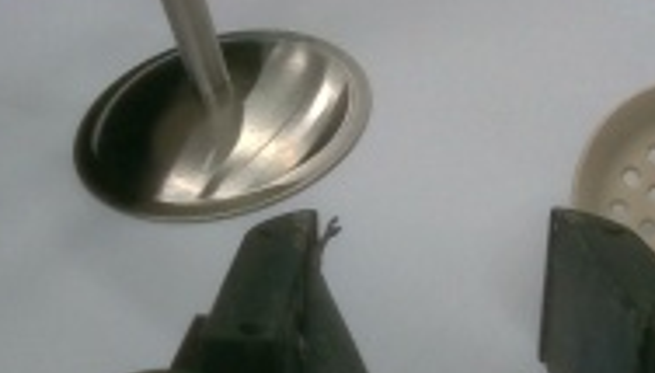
Q1. Can you tell how far the surface at (x=451, y=71) is from the camera? Round it.
A1. 38 cm

Q2. Please compare the surface at (x=259, y=1) and the surface at (x=391, y=67) and say which is nearer to the camera.
A2. the surface at (x=391, y=67)

Q3. Give the depth of the surface at (x=569, y=61) relative to the camera. Round it.
A3. 38 cm

